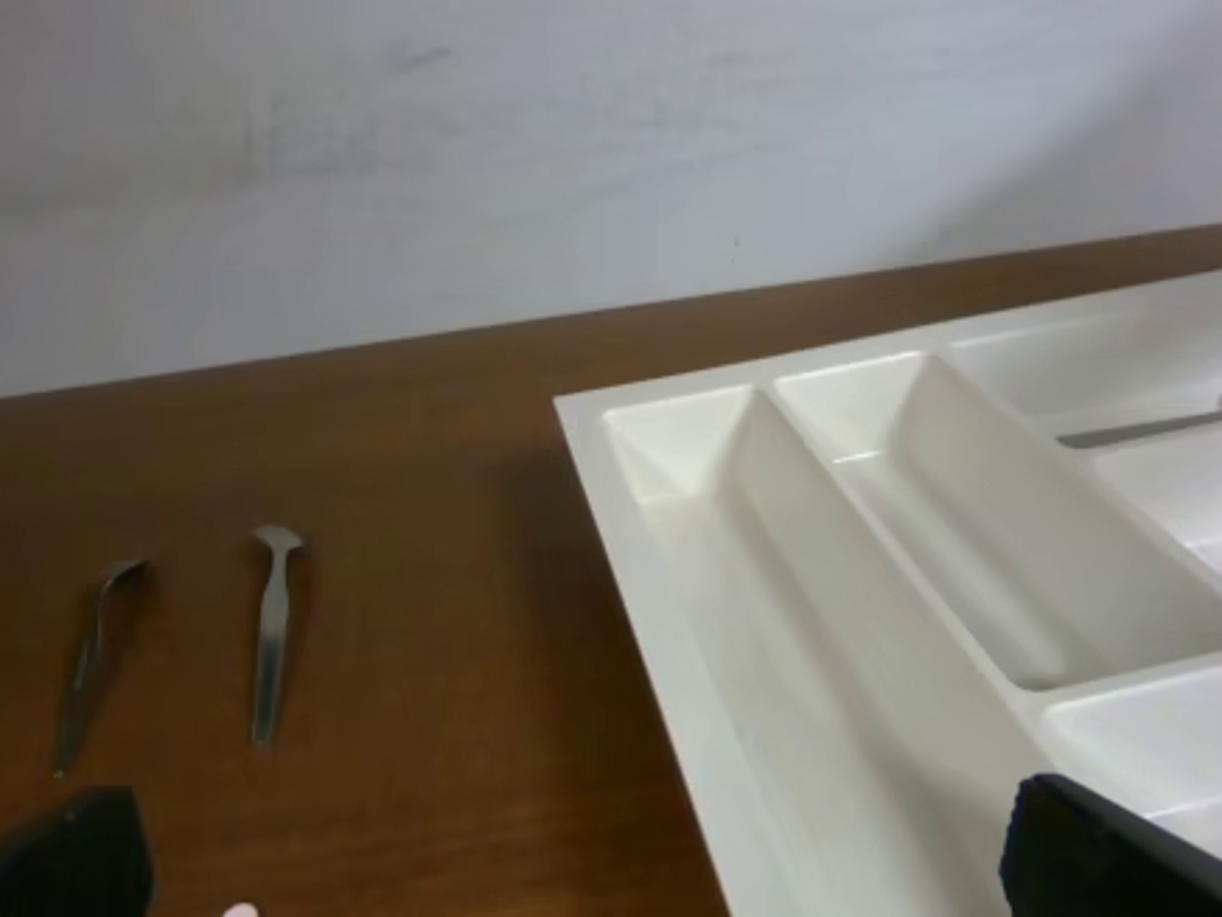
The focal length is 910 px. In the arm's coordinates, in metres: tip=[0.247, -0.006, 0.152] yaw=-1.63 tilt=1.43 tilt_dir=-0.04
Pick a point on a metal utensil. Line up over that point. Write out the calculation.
Metal utensil: pixel (284, 542)
Where the gripper would land: below the picture
Gap right in the picture ≈ -0.159 m
Gap up in the picture ≈ 0.282 m
Picture right, in the arm's axes = (cos(yaw), sin(yaw)) = (cos(-1.63), sin(-1.63)) = (-0.059, -0.998)
Picture up, in the arm's axes = (-sin(yaw), cos(yaw)) = (0.998, -0.059)
Move = gap right × picture right + gap up × picture up = -0.159 × (-0.059, -0.998) + 0.282 × (0.998, -0.059) = (0.291, 0.142) m
Goal = tip + move = (0.247, -0.006) + (0.291, 0.142) = (0.538, 0.136) m
Distance to move = √(0.291² + 0.142²) = 0.324 m
Lined up to begin with (within 0.02 m)? 0.324 ≥ 0.02, so no
